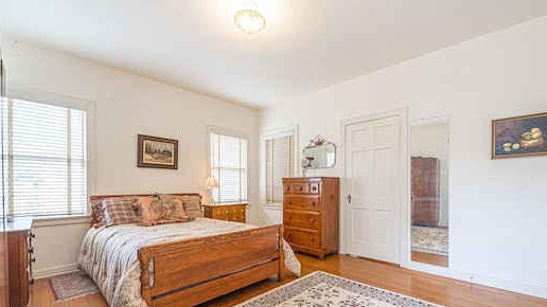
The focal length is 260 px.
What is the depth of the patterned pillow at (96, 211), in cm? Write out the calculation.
Edge pixels: (95, 199), (97, 227)
Physical span ≈ 35.7 cm
Apparent span = sqrt((97 - 95)^2 + (227 - 199)^2) = 28 px
Distance = focal length * physical span / apparent span = 260 * 35.7 / 28 = 331.5 cm
